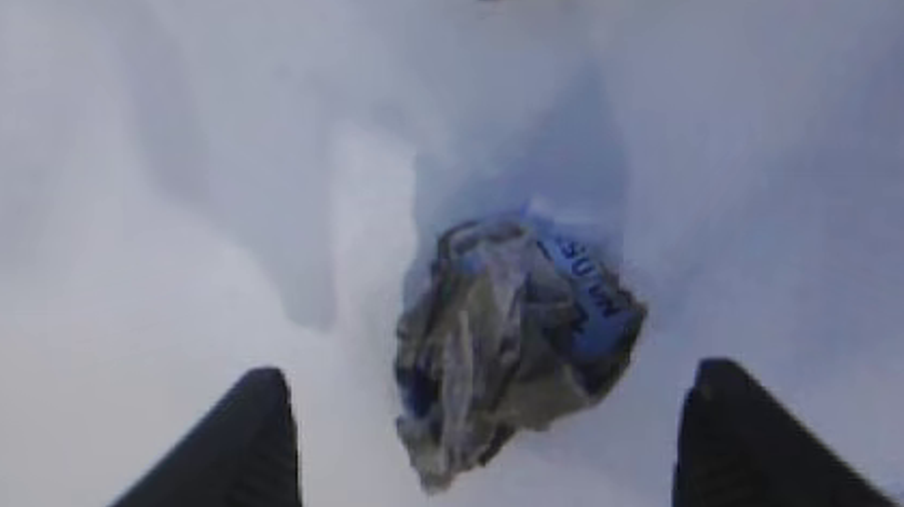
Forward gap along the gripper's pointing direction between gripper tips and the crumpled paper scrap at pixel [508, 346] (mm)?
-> 6mm.
